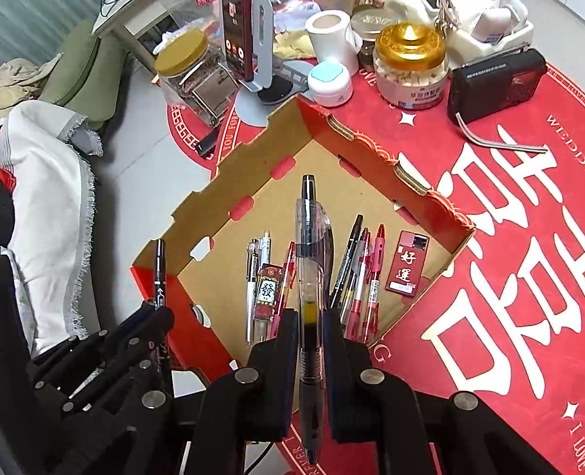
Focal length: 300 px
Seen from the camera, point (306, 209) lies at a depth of 117 mm.
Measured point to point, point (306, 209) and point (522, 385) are 327 mm apart.
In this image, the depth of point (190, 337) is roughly 316 mm.
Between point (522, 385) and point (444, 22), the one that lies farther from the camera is point (444, 22).
